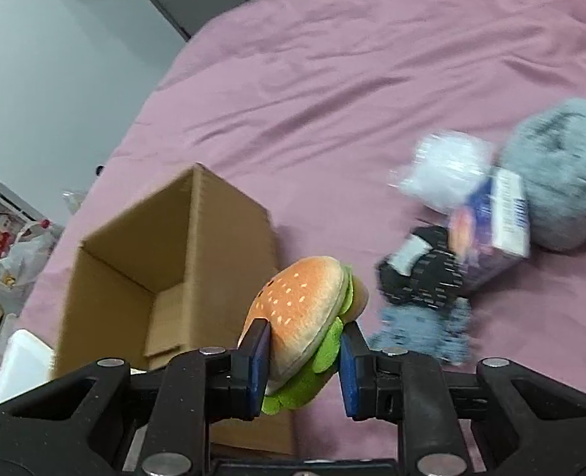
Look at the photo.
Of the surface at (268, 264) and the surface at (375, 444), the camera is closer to the surface at (375, 444).
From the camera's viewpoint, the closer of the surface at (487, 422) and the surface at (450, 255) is the surface at (487, 422).
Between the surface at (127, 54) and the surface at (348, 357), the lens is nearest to the surface at (348, 357).
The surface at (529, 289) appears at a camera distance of 0.248 m.
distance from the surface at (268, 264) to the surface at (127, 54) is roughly 1.554 m
